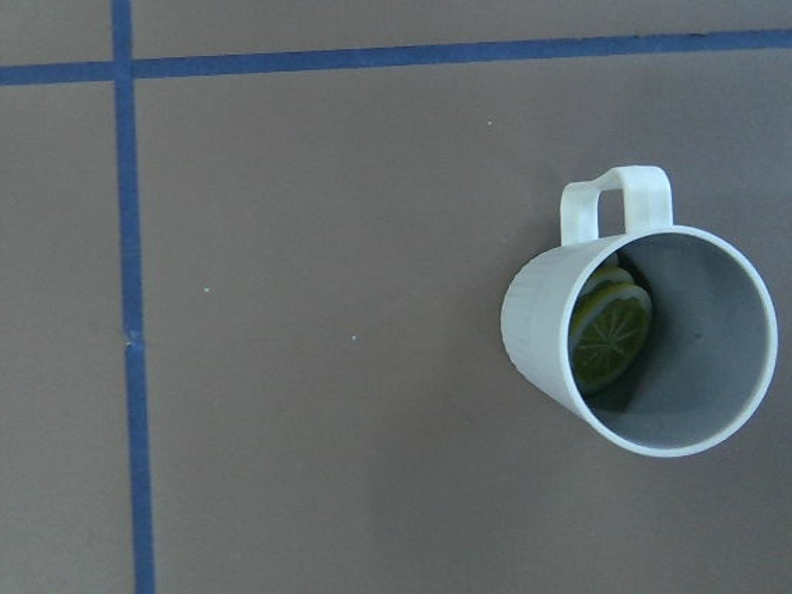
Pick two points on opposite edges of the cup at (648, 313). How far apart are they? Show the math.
True span ≈ 8.3 cm
Edges: (575, 413), (709, 232)
Span in the image = √((709 − 575)² + (413 − 232)²) = 225 px
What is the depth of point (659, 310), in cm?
31.3
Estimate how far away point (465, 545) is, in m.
0.329
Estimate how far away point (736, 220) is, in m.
0.339
